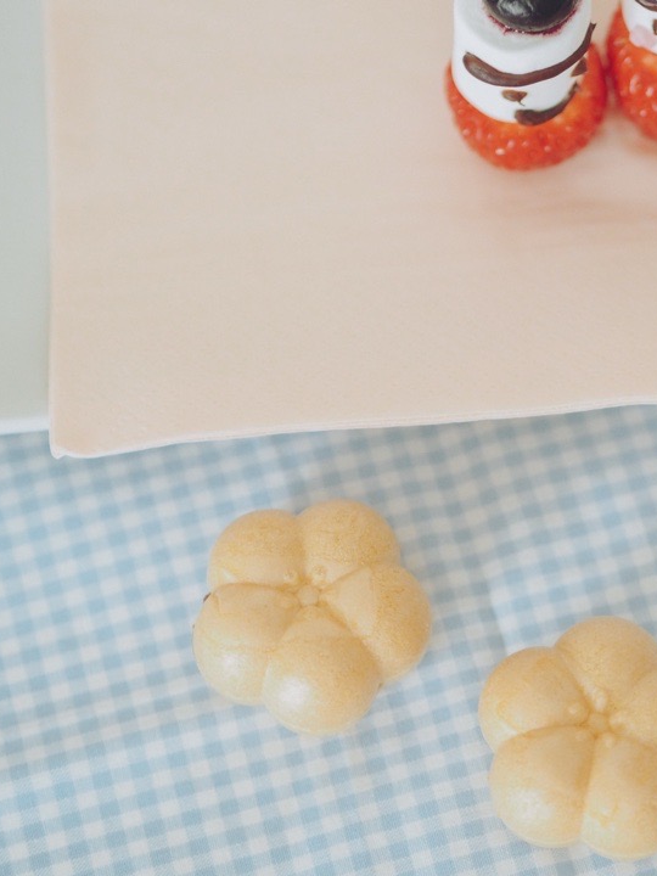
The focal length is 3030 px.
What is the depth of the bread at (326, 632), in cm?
61.3
